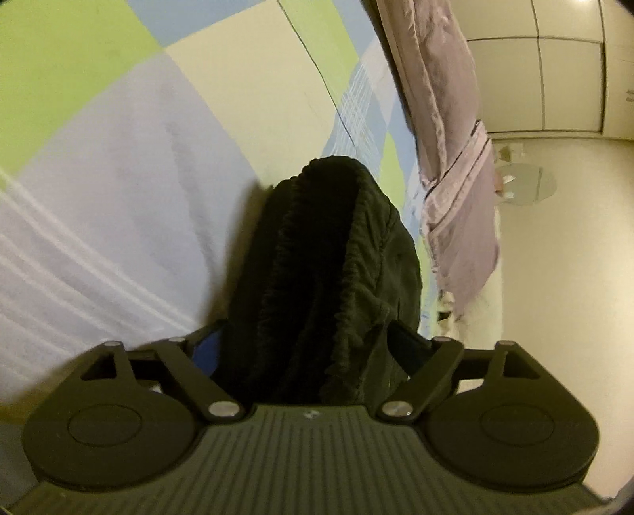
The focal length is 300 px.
How far away from the viewer does the checked bedsheet at x=119, y=166 sit (inches)? Answer: 3.9 inches.
Find the distance between the crumpled mauve blanket at x=444, y=131 and the camera. (in inches) Answer: 23.9 inches.
Compute the depth of the surface at x=218, y=226 in camera coordinates. (in inches) Answer: 5.9 inches.
Which is nearer to the camera, would you say: the surface at x=555, y=390 or the surface at x=66, y=179? Answer: The surface at x=555, y=390.
how far is the crumpled mauve blanket at x=444, y=131 from the checked bedsheet at x=119, y=166 in real life
(in inches) Answer: 27.0 inches.
